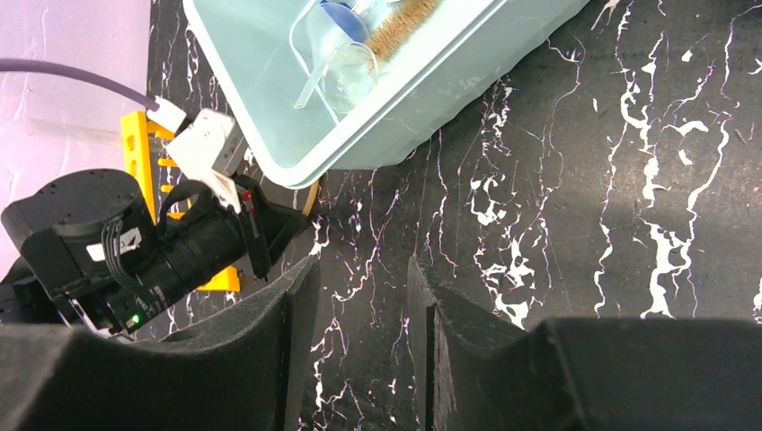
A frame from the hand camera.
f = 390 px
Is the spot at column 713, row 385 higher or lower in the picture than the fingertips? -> In the picture, the spot at column 713, row 385 appears lower than the fingertips.
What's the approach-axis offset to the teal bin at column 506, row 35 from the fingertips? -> Roughly 6.4 inches ahead of the tips.
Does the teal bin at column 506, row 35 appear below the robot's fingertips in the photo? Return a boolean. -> False.
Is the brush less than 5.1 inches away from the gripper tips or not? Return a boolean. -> false
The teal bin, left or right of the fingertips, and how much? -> Probably 3.5 inches to the right.
